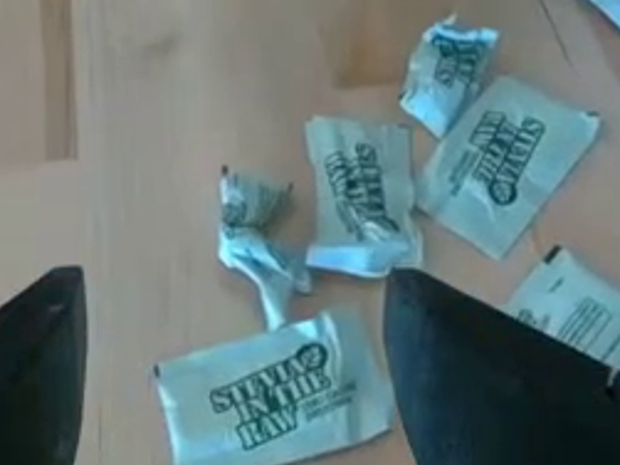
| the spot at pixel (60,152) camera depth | 25.2 cm |
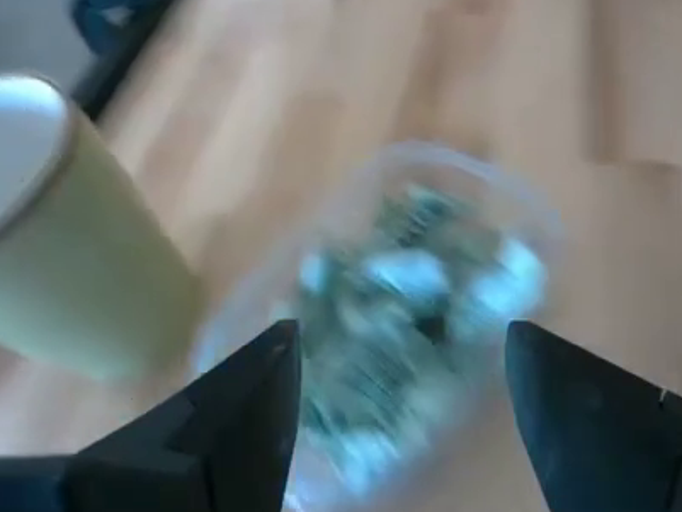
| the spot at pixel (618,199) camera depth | 25.4 cm |
